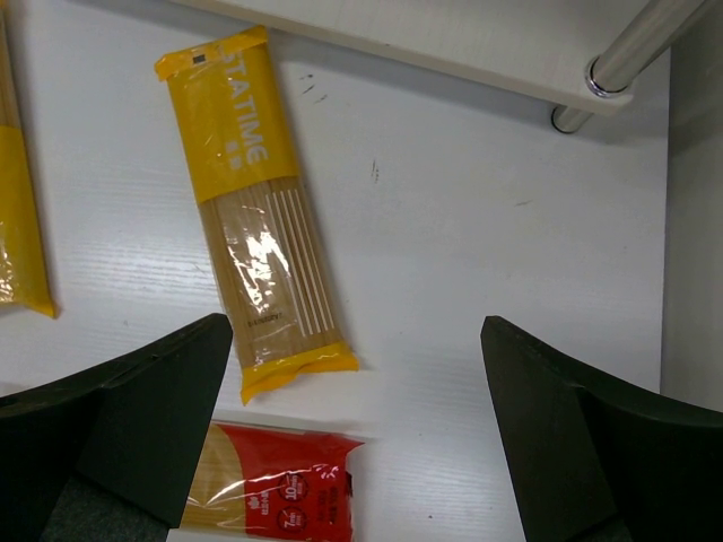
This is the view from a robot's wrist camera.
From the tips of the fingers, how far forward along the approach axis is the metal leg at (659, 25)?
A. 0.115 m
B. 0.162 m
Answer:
B
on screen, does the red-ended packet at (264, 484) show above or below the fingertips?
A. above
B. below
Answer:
B
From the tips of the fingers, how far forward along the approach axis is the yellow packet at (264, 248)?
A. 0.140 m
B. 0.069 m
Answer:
A
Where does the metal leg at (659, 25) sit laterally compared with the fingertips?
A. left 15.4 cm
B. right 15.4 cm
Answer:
B
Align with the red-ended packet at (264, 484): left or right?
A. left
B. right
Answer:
A
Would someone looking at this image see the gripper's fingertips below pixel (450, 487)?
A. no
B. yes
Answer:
A
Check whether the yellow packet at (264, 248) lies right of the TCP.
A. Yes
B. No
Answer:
B
